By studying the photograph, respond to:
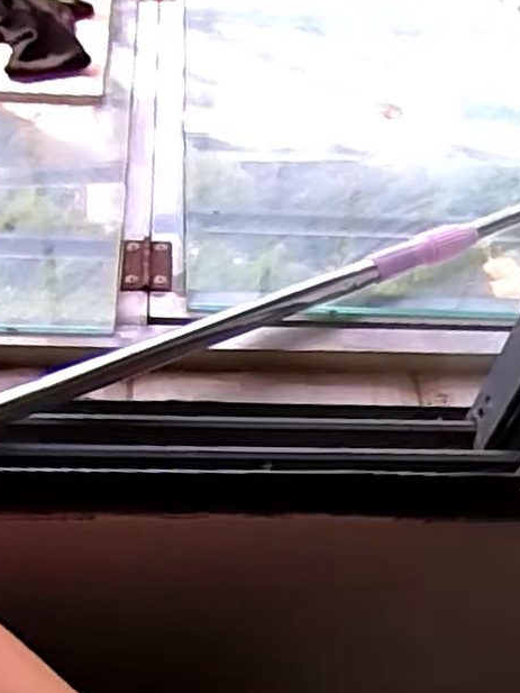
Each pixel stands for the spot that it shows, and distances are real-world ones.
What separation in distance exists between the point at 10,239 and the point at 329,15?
18.02 inches

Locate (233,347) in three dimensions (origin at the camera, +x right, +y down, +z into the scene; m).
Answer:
(-0.019, 0.001, 0.544)

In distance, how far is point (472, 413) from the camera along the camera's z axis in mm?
525

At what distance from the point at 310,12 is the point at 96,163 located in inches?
12.95

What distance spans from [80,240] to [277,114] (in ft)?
0.748

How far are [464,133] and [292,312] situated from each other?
304 millimetres

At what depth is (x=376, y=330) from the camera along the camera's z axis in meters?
0.567

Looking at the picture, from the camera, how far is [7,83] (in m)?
0.692

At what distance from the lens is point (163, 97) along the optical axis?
717 millimetres

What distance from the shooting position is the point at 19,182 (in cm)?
65.1

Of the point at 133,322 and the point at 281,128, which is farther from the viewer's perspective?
the point at 281,128

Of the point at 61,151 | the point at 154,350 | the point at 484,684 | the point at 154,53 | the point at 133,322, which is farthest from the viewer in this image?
the point at 484,684

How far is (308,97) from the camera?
29.61 inches

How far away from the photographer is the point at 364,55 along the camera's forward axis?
0.811 meters

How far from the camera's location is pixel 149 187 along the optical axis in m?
0.639

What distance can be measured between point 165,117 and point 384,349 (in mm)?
302

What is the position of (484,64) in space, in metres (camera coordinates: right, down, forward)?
(0.223, -0.280, 0.811)

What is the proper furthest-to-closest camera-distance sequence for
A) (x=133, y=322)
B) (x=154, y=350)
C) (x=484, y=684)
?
1. (x=484, y=684)
2. (x=133, y=322)
3. (x=154, y=350)

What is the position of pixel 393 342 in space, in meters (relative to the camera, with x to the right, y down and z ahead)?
(0.094, -0.003, 0.565)

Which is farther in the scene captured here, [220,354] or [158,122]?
[158,122]

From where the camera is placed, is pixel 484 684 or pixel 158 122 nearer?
pixel 158 122

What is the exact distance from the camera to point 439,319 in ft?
1.894

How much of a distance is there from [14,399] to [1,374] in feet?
0.231
